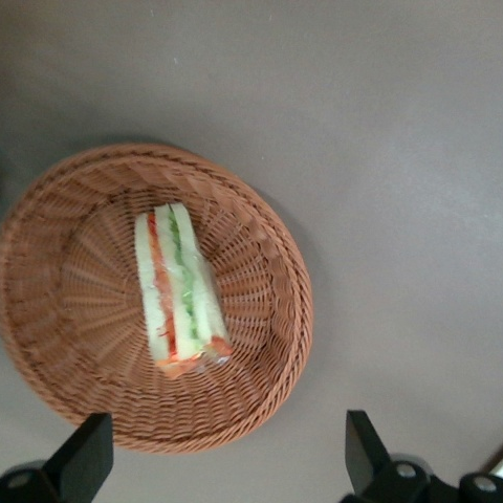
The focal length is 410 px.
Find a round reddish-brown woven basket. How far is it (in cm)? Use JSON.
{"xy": [65, 280], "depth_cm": 39.7}
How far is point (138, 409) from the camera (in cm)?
41.3
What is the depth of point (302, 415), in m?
0.436
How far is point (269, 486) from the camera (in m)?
0.461
